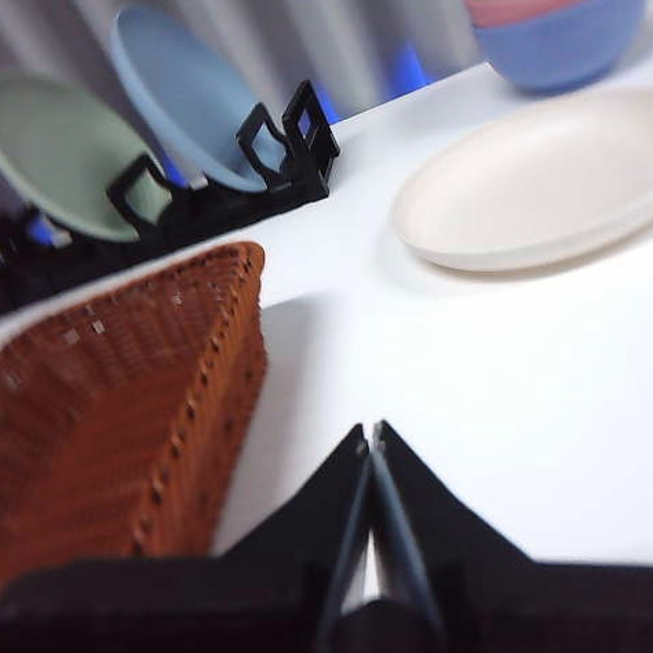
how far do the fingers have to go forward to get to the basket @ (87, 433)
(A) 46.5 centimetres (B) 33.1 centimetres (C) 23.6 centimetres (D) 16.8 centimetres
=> C
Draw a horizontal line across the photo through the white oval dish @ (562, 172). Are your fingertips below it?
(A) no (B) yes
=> B
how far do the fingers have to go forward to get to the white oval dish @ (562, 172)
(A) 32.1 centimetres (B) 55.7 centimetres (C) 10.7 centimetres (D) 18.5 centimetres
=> A
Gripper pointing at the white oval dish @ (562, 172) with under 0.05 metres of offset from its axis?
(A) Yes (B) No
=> B
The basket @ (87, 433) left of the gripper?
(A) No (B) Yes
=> B
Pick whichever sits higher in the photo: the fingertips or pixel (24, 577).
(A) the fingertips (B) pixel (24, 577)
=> A
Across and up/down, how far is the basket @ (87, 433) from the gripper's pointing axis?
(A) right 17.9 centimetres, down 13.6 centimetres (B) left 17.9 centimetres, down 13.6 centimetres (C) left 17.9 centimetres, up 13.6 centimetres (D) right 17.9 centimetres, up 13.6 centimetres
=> B
